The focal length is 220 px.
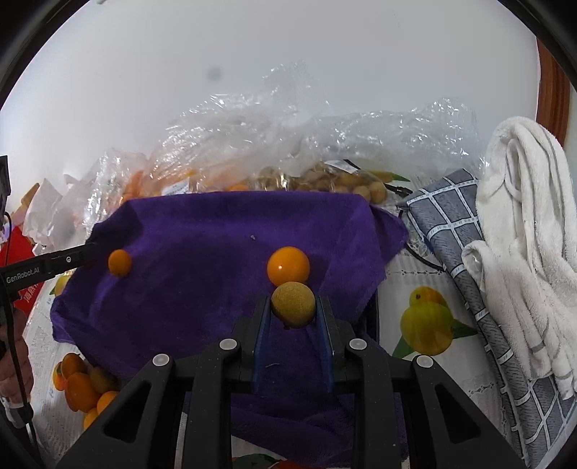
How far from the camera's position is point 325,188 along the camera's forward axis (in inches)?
9.43

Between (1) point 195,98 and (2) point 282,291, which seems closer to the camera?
(2) point 282,291

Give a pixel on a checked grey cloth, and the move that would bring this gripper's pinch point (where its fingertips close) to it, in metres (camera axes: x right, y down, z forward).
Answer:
(446, 241), offset (0.134, -0.040, 0.033)

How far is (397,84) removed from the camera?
20.6 centimetres

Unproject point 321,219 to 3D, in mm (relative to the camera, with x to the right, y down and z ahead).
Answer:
(29, -26, 219)

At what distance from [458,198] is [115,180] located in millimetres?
476

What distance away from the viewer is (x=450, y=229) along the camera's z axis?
16.8 cm

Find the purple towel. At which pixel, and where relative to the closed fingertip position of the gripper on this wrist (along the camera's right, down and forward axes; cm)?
[202, 245], offset (-10.0, -3.7, 9.9)

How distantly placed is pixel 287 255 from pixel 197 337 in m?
0.10

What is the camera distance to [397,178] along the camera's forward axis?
0.970ft

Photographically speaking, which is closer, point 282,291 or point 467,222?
point 282,291

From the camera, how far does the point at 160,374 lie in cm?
5.4

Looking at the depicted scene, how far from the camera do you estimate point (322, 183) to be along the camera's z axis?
9.44 inches

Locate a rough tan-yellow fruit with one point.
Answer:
(293, 304)

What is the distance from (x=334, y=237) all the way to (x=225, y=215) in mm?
124

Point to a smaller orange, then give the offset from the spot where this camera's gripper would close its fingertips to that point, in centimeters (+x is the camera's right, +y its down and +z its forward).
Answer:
[120,262], offset (-19.3, -1.7, 6.3)

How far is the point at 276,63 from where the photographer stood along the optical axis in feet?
0.71

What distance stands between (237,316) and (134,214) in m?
0.23

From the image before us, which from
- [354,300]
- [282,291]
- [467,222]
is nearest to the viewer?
[282,291]

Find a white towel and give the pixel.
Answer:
(523,234)

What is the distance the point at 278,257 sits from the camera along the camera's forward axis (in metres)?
0.17

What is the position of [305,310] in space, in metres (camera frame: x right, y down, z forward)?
(0.006, 0.034, 0.111)
